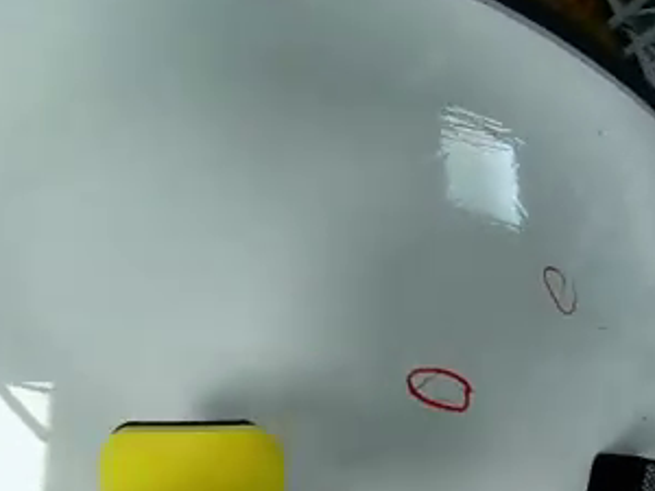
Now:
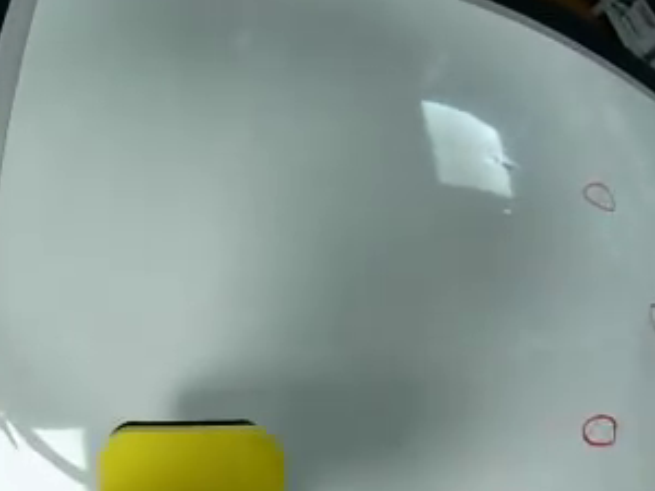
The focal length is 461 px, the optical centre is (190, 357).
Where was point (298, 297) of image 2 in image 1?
[56, 185]
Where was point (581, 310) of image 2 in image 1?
[421, 243]
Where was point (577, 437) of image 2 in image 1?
[398, 385]
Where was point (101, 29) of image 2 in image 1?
out of view
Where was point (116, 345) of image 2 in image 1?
out of view
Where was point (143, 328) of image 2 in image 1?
out of view
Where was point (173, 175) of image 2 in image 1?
out of view
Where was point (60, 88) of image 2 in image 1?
out of view
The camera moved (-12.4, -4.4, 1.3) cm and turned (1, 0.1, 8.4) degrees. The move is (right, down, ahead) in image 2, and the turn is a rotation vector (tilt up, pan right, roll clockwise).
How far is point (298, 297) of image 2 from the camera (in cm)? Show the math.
In image 1: (56, 185)
Lens distortion: too large to triangulate
Estimated depth ~ 19.5 cm
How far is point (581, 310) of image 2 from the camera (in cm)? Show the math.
In image 1: (421, 243)
Lens distortion: too large to triangulate
Estimated depth ~ 20.0 cm
